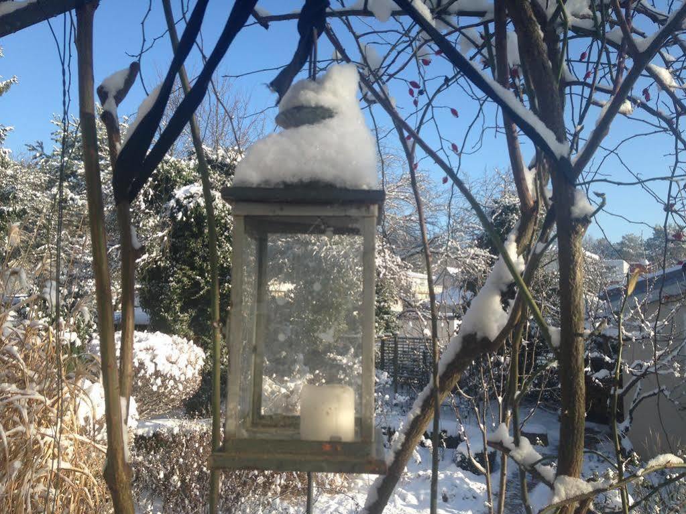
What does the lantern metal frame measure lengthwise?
Around 35.9 centimetres, longest side.
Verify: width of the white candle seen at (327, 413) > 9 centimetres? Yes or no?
No
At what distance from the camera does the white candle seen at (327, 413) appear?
Estimated at 91.1 centimetres.
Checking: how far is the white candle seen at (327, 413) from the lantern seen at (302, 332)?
They're about 11.3 centimetres apart.
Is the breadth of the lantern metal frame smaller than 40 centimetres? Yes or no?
Yes
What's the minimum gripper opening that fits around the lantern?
Around 19.2 centimetres, I'd say.
